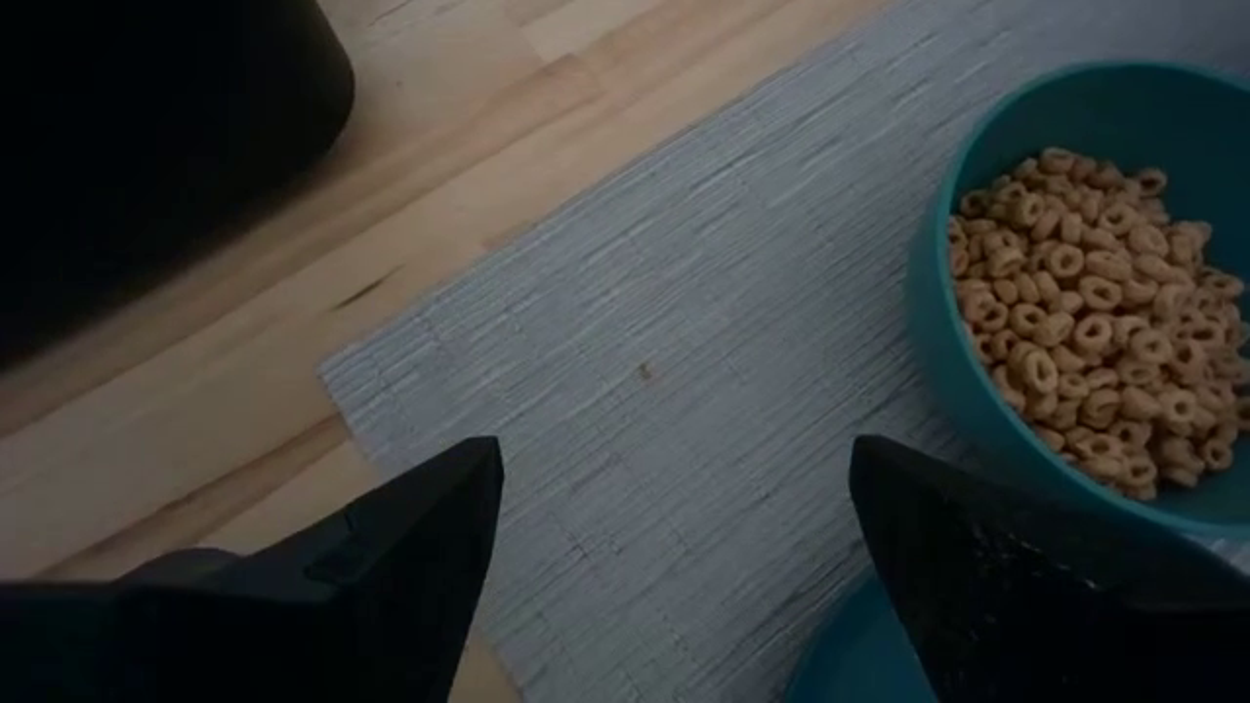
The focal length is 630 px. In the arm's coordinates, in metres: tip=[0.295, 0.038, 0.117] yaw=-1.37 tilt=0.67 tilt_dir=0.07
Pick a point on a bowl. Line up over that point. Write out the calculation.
Bowl: at (1139, 116)
Spot straight below the gripper: (624, 515)
Error right in the picture ~ 0.168 m
Error up in the picture ~ 0.126 m
Picture right, in the arm's axes = (cos(yaw), sin(yaw)) = (cos(-1.37), sin(-1.37)) = (0.199, -0.980)
Picture up, in the arm's axes = (-sin(yaw), cos(yaw)) = (0.980, 0.199)
Move = error right * picture right + error up * picture up = 0.168 * (0.199, -0.980) + 0.126 * (0.980, 0.199) = (0.157, -0.140) m
Target = tip + move = (0.295, 0.038) + (0.157, -0.140) = (0.452, -0.102) m
Length of the move = sqrt(0.157**2 + (-0.140)**2) = 0.210 m
Lined up to begin with (within 0.02 m)? 0.210 >= 0.02, so no
